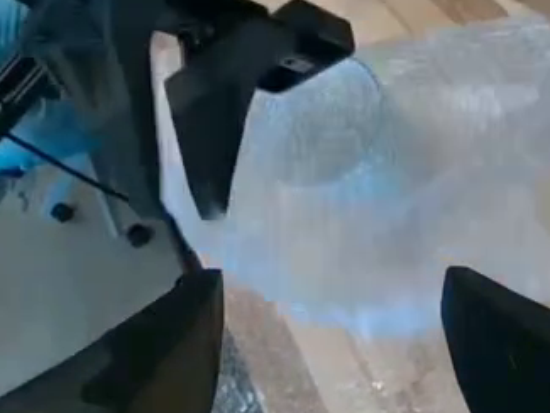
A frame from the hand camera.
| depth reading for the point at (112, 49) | 18.1 centimeters |
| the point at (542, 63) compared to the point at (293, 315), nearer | The point at (542, 63) |
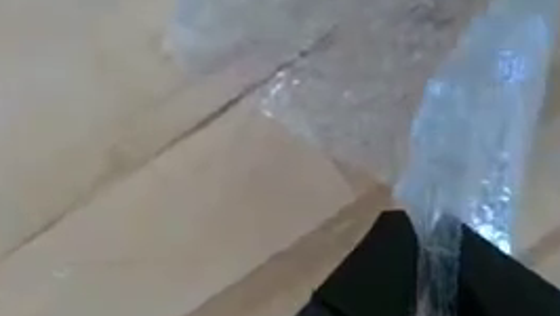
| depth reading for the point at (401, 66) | 20.7 centimeters |
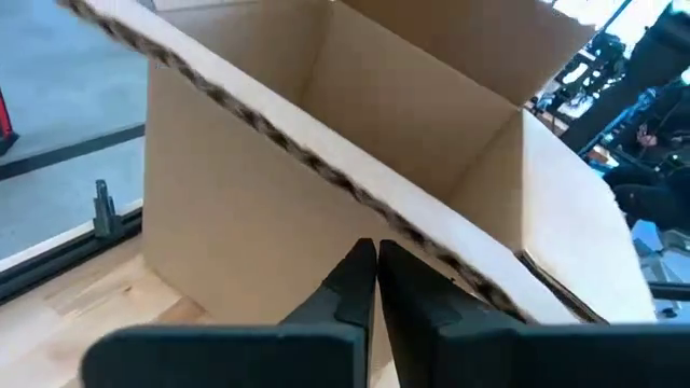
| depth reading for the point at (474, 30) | 32.5 centimeters |
